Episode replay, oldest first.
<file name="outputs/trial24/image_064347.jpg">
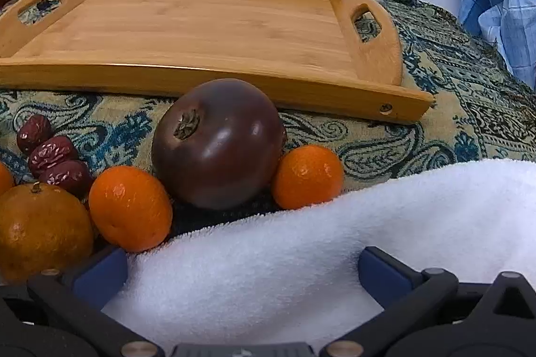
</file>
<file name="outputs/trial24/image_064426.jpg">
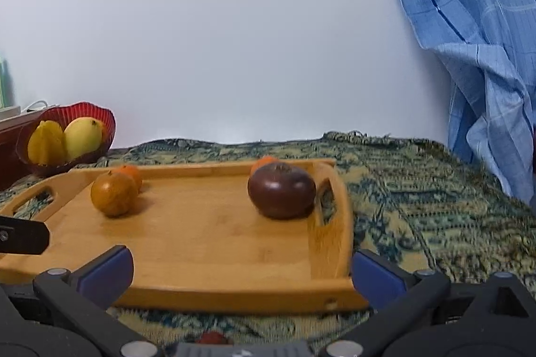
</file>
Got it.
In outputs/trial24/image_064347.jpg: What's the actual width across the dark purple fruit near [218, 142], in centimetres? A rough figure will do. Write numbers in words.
six centimetres

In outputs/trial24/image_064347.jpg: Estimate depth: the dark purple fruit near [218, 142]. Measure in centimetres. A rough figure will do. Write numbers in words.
fourteen centimetres

